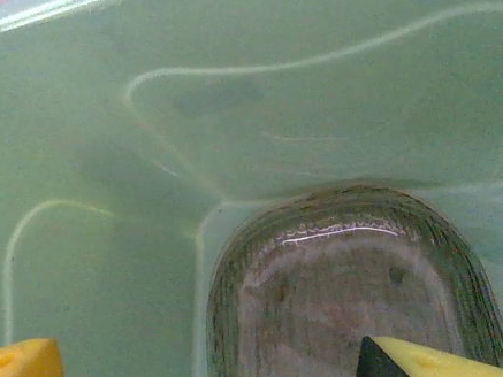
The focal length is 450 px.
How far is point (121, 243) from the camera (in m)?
0.234
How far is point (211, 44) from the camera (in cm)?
14.9
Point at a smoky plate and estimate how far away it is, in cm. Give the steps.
Location: (340, 264)
Opposite edges: (208, 374), (487, 279)
Apparent size = sqrt((487 - 208)^2 + (374 - 279)^2) = 295 px
Real size ≈ 16.3 cm
Distance = focal length * real size / apparent size = 450 * 16.3 / 295 = 24.9 cm
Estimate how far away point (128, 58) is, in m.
0.158
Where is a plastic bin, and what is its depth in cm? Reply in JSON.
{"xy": [107, 125], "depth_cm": 19.6}
